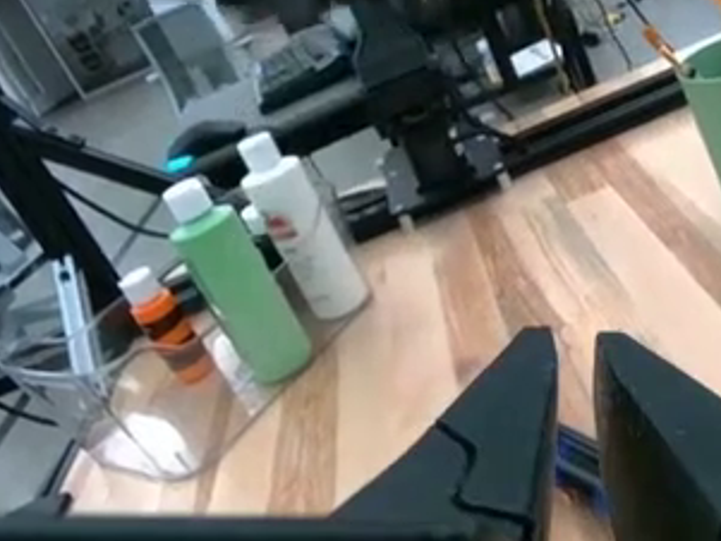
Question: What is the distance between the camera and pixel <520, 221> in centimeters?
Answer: I'd say 69.1 cm.

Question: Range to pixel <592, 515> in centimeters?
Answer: Its depth is about 37.7 cm.

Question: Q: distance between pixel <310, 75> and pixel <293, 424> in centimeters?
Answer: Around 78.9 cm, point to point.

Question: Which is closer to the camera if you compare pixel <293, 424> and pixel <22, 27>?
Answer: Pixel <293, 424> is closer to the camera.

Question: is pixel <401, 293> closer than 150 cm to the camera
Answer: yes

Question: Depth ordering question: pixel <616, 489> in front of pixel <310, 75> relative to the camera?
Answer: yes

